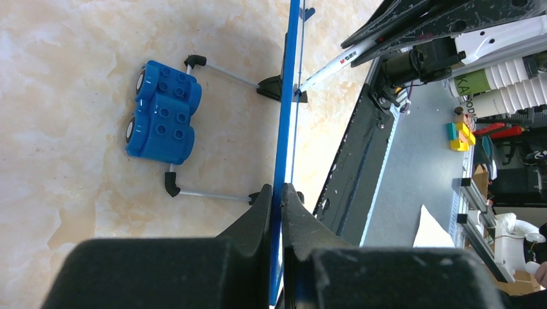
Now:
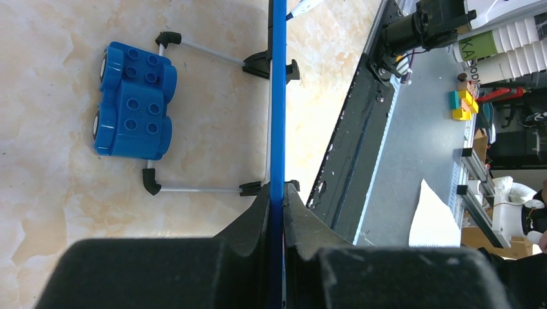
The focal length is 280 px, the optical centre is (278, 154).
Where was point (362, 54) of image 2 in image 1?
[364, 84]
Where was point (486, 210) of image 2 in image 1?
[489, 243]
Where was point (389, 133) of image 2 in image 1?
[389, 158]
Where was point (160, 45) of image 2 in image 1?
[188, 66]
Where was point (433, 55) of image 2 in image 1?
[430, 89]
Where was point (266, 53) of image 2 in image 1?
[279, 76]
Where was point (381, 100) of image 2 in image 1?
[382, 126]
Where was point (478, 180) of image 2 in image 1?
[478, 210]
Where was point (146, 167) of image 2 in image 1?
[168, 171]
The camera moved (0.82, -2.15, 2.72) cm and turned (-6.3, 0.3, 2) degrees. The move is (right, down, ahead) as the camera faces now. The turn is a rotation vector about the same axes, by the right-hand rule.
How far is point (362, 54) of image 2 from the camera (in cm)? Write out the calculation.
In image 1: (364, 84)
Lens distortion: small
Corrected for the turn = (364, 84) rotated by (6.3, -0.3, -2) degrees = (362, 47)
Disparity in y = 47 - 54 = -7 px, too small to triangulate
Depth by eye ≈ 50.8 cm
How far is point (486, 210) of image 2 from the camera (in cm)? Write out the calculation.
In image 1: (489, 243)
Lens distortion: small
Corrected for the turn = (489, 243) rotated by (6.3, -0.3, -2) degrees = (484, 203)
Disparity in y = 203 - 210 = -7 px, too small to triangulate
Depth by eye ≈ 90.0 cm
